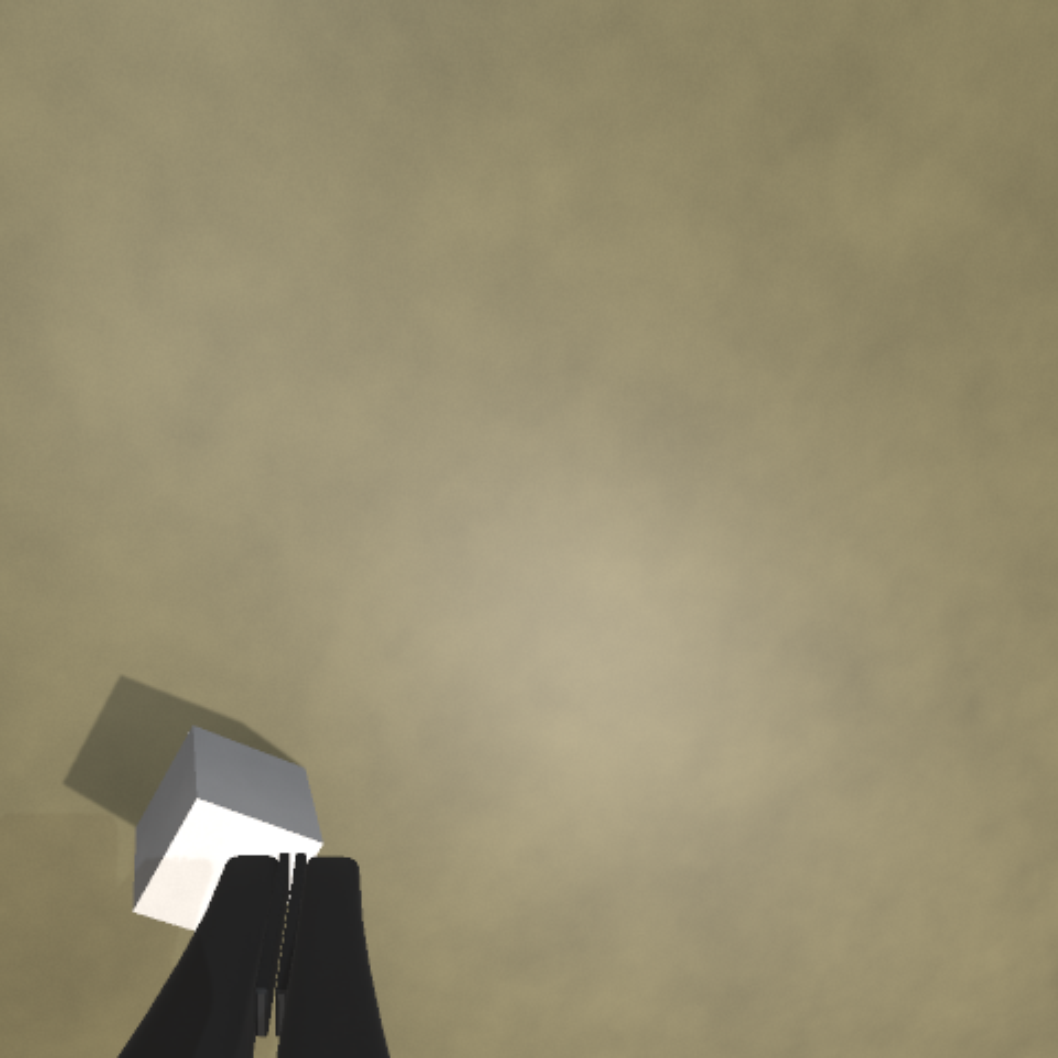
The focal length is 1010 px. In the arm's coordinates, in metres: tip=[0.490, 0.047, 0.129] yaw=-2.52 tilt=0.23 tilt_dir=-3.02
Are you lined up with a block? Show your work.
Block: at (217, 823)
Going straight down, the gripper lands at: (217, 470)
Gap right in the picture ≈ -0.005 m
Gap up in the picture ≈ -0.097 m
Picture right, in the arm's axes = (cos(yaw), sin(yaw)) = (cos(-2.52), sin(-2.52)) = (-0.813, -0.582)
Picture up, in the arm's axes = (-sin(yaw), cos(yaw)) = (0.582, -0.813)
Move = gap right · picture right + gap up · picture up = -0.005 · (-0.813, -0.582) + (-0.097) · (0.582, -0.813) = (-0.052, 0.082) m
New position = tip + move = (0.490, 0.047) + (-0.052, 0.082) = (0.438, 0.129) m
Distance to move = √((-0.052)² + 0.082²) = 0.097 m
Lined up (within 0.02 m)? 0.097 ≥ 0.02, so no
